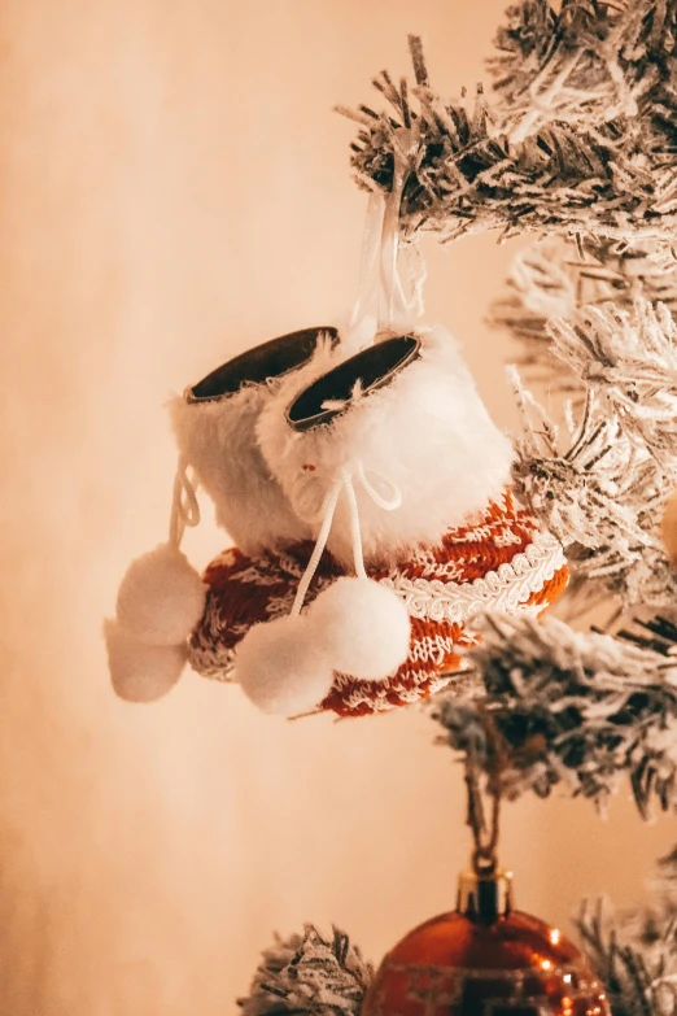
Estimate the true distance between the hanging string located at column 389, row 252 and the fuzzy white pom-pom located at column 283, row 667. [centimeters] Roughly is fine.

approx. 11cm

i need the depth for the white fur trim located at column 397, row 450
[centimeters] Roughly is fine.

approx. 34cm

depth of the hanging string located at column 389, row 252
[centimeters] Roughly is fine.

approx. 36cm

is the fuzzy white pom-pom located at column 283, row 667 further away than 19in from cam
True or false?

false

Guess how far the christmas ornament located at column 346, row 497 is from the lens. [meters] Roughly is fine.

approx. 0.34m

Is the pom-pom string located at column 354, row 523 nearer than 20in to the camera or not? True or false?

true

